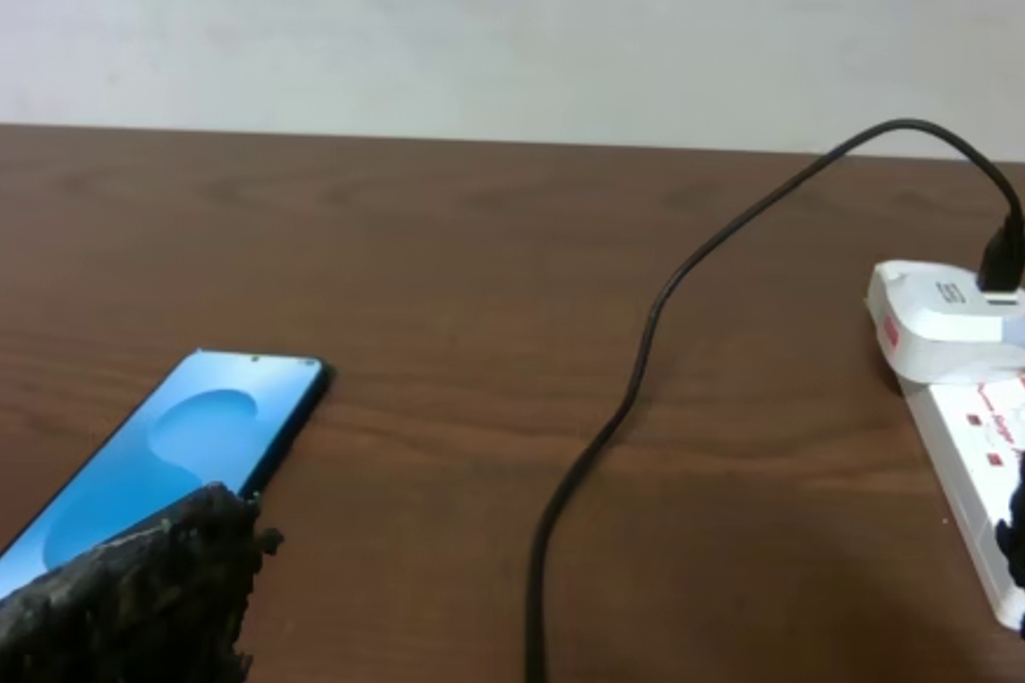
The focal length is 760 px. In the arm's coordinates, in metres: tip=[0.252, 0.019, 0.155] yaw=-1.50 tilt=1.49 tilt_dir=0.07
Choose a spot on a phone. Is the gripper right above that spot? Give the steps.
Phone: at (209, 430)
Where the gripper would land: below the picture
Gap right in the picture ≈ -0.174 m
Gap up in the picture ≈ 0.186 m
Picture right, in the arm's axes = (cos(yaw), sin(yaw)) = (cos(-1.50), sin(-1.50)) = (0.071, -0.997)
Picture up, in the arm's axes = (-sin(yaw), cos(yaw)) = (0.997, 0.071)
Move = gap right × picture right + gap up × picture up = -0.174 × (0.071, -0.997) + 0.186 × (0.997, 0.071) = (0.173, 0.187) m
New position = tip + move = (0.252, 0.019) + (0.173, 0.187) = (0.425, 0.206) m
Length of the move = √(0.173² + 0.187²) = 0.255 m
Lined up (within 0.02 m)? 0.255 ≥ 0.02, so no
